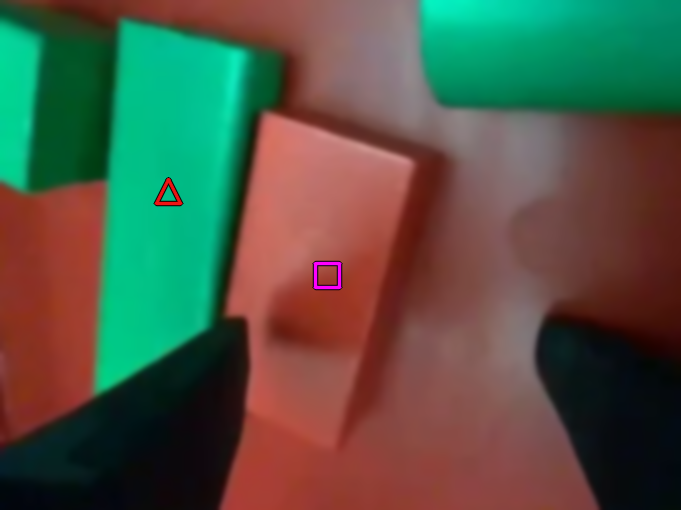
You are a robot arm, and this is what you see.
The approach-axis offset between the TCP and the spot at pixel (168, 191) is 1.8 cm.
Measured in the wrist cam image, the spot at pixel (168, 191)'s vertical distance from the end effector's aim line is 2.4 cm up.
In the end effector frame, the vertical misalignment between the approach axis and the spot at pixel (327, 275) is 1.2 cm up.
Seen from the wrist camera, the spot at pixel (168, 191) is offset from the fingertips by 4.8 cm left.
